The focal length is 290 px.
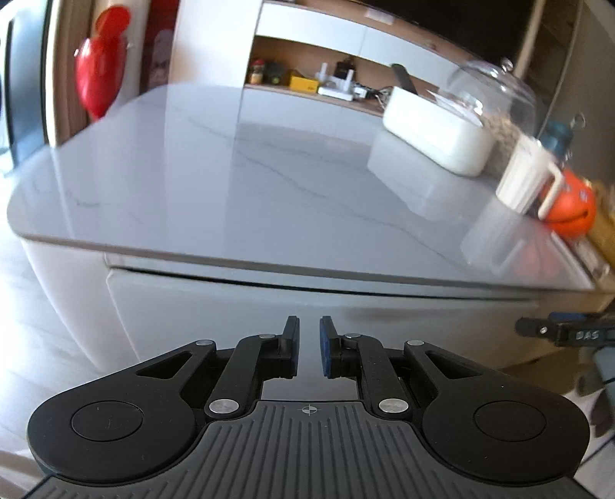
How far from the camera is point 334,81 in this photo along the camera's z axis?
1.534m

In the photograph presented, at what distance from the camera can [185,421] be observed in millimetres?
52

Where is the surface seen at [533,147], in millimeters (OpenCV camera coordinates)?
(370, -182, 350)

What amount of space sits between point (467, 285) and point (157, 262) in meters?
0.240

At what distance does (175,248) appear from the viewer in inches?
6.58

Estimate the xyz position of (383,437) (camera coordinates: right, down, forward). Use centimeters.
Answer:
(1.5, 3.8, 5.1)

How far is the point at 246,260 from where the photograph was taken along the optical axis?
0.176 meters

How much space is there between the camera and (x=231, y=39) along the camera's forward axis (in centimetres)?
111.2

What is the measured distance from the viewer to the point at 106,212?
6.81 inches

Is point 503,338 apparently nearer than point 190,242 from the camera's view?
No

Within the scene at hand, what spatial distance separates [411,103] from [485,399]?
1.814 feet

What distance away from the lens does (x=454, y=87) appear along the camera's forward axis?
0.524 metres

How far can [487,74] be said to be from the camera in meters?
0.461

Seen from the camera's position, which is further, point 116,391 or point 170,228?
point 170,228

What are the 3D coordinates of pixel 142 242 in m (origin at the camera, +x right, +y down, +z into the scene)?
(-0.109, -0.010, 0.163)

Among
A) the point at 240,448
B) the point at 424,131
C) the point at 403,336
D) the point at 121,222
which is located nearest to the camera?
the point at 240,448

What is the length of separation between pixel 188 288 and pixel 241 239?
49 millimetres

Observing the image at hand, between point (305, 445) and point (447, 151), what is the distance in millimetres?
510

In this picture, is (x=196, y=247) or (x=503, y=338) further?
(x=503, y=338)

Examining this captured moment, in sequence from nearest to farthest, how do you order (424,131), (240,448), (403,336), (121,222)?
(240,448), (121,222), (403,336), (424,131)

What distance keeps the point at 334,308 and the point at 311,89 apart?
5.296 feet

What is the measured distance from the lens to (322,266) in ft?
0.619

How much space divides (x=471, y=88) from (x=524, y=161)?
0.256 metres
